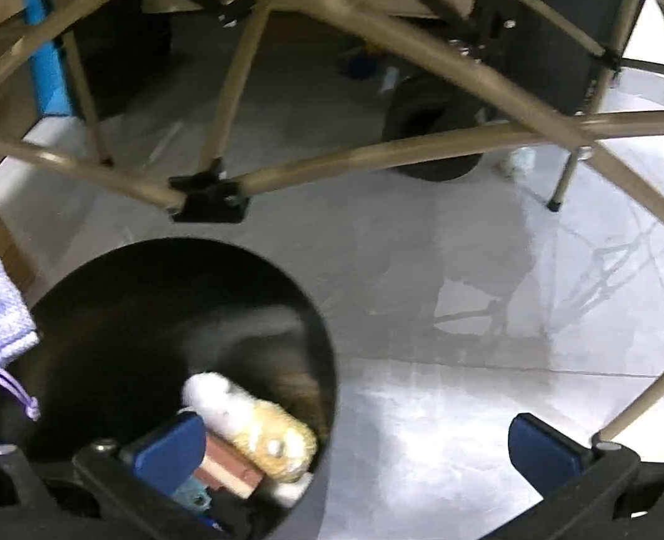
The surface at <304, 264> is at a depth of sixty-five centimetres.
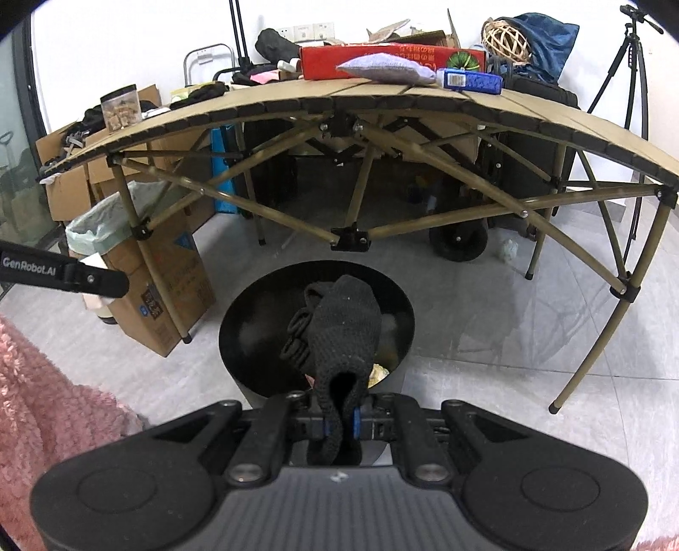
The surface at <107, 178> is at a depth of eighty-five centimetres.
